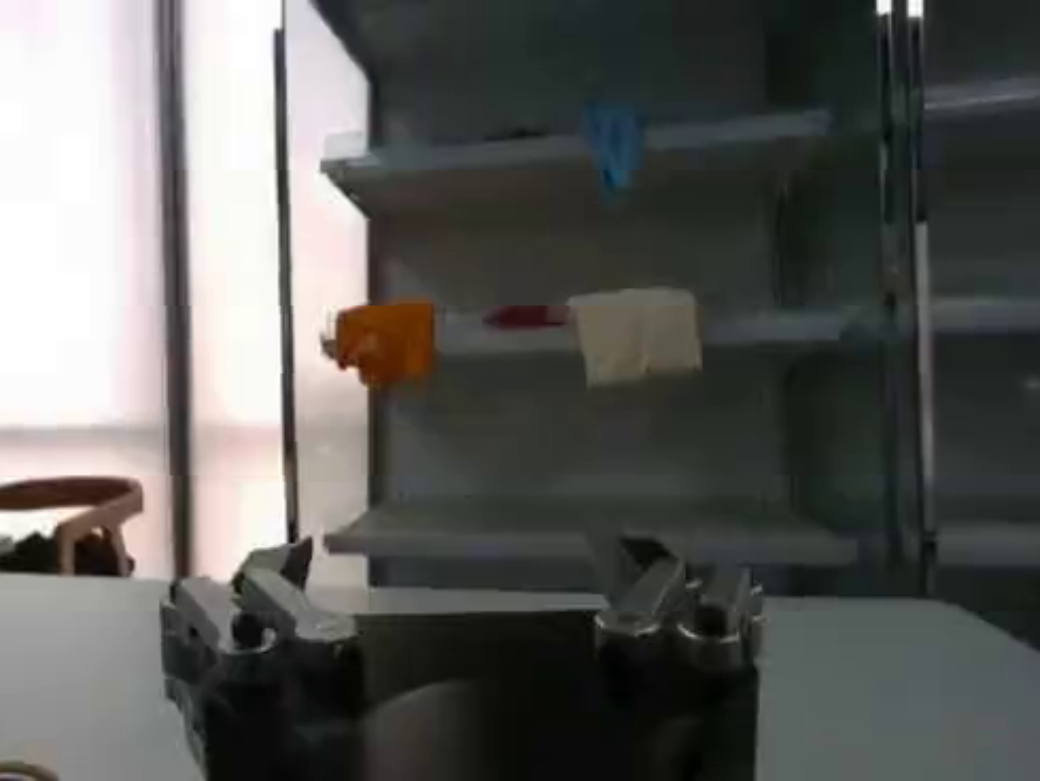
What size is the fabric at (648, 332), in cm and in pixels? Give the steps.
Actual span ≈ 19.0 cm
Edge pixels: (581, 342), (696, 325)
Span in the image = √((696 - 581)² + (342 - 325)²) = 116 px
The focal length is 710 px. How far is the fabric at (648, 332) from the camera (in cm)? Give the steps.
Distance from the camera = focal length · actual span / span in the image = 710 · 19.0 / 116 = 116.3 cm
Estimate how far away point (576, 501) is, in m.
1.496
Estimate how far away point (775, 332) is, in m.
1.159
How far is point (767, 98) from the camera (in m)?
1.489
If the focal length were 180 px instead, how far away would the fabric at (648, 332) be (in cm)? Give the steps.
Distance from the camera = focal length · actual span / span in the image = 180 · 19.0 / 116 = 29.5 cm
